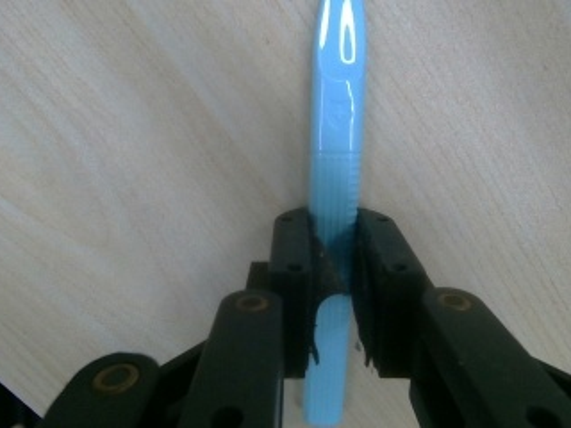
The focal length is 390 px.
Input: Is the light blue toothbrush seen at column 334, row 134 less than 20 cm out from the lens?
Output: Yes
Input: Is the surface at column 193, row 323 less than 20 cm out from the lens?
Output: Yes
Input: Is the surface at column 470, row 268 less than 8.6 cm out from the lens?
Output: No
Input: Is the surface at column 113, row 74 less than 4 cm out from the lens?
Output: No
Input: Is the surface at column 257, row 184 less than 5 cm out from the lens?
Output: No
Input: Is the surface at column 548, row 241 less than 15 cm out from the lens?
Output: Yes
